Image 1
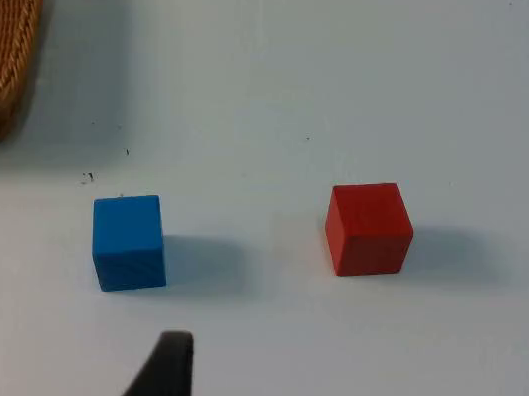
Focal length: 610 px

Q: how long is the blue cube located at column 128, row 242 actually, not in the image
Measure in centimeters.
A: 6.9 centimetres
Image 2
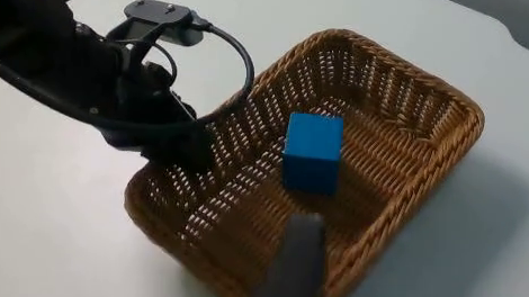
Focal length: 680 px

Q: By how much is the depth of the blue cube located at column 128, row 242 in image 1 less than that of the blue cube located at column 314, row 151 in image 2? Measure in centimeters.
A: 19.4 centimetres
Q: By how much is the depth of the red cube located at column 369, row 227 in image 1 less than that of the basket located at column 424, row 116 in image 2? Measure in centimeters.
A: 25.5 centimetres
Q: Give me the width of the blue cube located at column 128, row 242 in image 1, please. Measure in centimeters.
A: 4.9 centimetres
